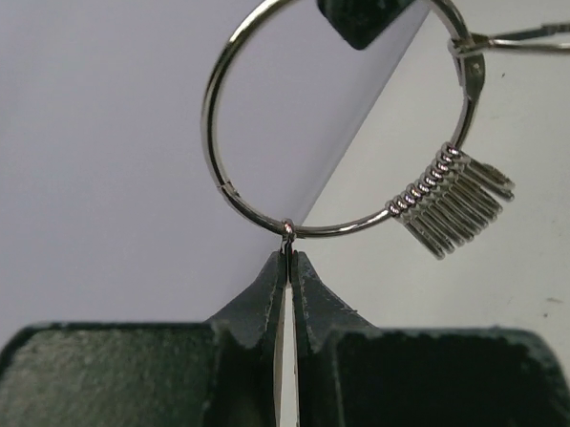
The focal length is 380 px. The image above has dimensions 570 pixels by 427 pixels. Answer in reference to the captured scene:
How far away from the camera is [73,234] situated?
63.4 centimetres

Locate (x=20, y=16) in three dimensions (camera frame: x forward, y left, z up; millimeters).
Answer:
(521, 368, 274)

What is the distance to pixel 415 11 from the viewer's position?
2.481ft

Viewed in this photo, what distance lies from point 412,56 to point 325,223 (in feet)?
1.209

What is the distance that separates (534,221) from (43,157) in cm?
68.3

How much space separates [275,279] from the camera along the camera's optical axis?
0.109 metres

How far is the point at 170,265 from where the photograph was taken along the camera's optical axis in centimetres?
71.6

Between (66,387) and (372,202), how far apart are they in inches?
24.42

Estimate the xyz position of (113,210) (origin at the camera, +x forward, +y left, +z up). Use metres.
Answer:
(0.648, 0.296, 0.005)

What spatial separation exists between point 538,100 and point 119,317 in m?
0.758

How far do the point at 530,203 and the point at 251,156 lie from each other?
46.5 cm

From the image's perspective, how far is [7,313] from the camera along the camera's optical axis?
628mm

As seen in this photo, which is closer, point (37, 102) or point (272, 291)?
point (272, 291)

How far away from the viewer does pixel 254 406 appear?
56 mm

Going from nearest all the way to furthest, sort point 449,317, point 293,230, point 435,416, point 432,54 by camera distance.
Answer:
point 435,416, point 293,230, point 449,317, point 432,54

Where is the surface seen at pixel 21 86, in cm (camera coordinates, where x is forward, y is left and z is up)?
(54.4, 38.3, 18.5)

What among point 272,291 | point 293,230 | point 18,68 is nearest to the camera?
point 272,291

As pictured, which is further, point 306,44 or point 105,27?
point 306,44

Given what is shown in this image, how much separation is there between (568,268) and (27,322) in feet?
2.581

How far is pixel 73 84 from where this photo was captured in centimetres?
57.1

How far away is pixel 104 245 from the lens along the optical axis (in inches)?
25.93

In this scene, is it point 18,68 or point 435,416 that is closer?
point 435,416

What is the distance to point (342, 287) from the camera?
1.957 ft
